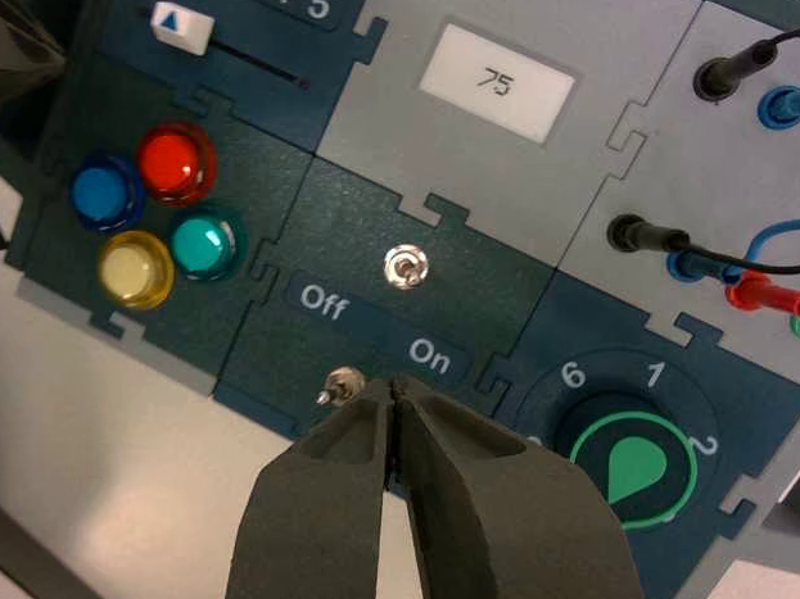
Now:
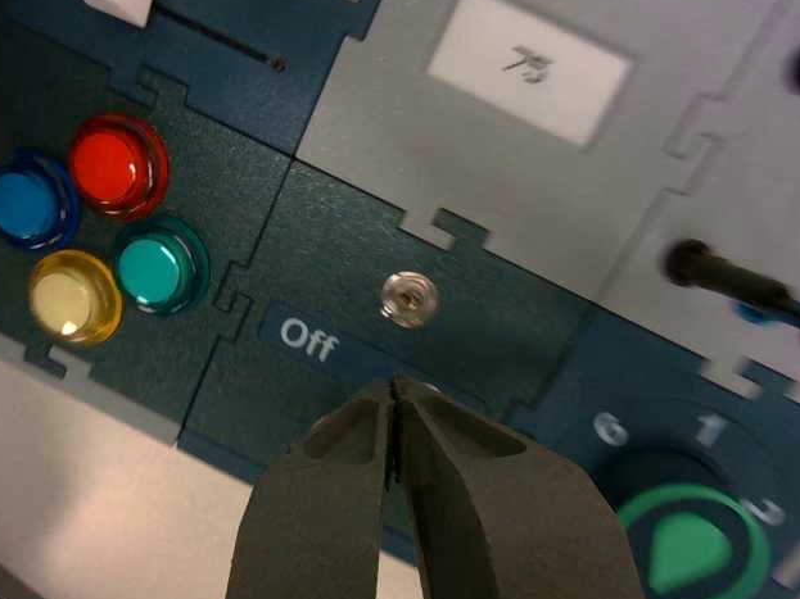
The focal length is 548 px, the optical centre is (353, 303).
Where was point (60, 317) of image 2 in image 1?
[123, 285]
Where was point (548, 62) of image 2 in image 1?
[513, 78]
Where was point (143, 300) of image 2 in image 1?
[190, 270]
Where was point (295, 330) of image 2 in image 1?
[314, 294]
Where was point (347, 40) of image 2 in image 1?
[356, 64]
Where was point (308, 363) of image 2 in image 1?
[324, 322]
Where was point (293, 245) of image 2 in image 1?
[313, 225]
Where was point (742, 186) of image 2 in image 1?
[668, 172]
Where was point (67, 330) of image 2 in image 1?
[127, 295]
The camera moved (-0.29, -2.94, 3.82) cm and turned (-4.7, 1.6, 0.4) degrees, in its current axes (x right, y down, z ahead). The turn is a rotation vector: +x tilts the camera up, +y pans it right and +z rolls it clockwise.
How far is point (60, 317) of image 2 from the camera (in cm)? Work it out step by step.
Same point in image 1: (123, 285)
Lens distortion: small
Corrected for the turn = (123, 285) rotated by (4.7, -1.6, -0.4) degrees = (103, 241)
Shift in y = 241 - 317 = -76 px
Pixels from centre = 241 - 303 = -62 px
Depth = (focal length · move down - pixels from centre · move ahead) / shift = (548 · (-2.94) - (-62) · 3.82) / (-76) = (-1611.12 - (-236.84)) / (-76) = -1374.28 / (-76) = 18.1 cm
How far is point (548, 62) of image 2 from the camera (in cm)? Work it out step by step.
Same point in image 1: (513, 78)
Lens distortion: small
Corrected for the turn = (513, 78) rotated by (4.7, -1.6, -0.4) degrees = (501, 24)
Shift in x = 501 - 548 = -47 px
Pixels from centre = 501 - 353 = 148 px
Depth = (focal length · move right - pixels from centre · move ahead) / shift = (548 · (-0.29) - 148 · 3.82) / (-47) = (-158.92 - 565.36) / (-47) = -724.28 / (-47) = 15.4 cm
